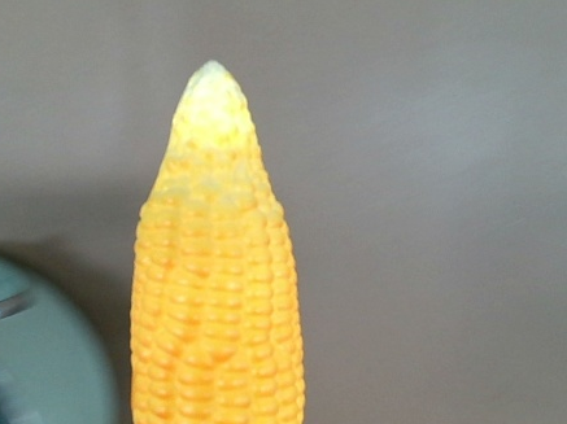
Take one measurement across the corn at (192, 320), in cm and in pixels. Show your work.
Physical size ≈ 4.0 cm
Edge pixels: (131, 320), (299, 320)
Size in the image = 299 - 131 = 168 px
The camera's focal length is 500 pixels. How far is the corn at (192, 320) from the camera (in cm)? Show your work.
Depth = focal length * physical size / size in the image = 500 * 4.0 / 168 = 11.9 cm
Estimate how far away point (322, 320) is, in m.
0.398
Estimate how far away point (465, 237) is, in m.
0.379
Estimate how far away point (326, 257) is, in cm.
38.8
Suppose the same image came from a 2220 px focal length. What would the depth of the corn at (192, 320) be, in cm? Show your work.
Depth = focal length * physical size / size in the image = 2220 * 4.0 / 168 = 52.9 cm
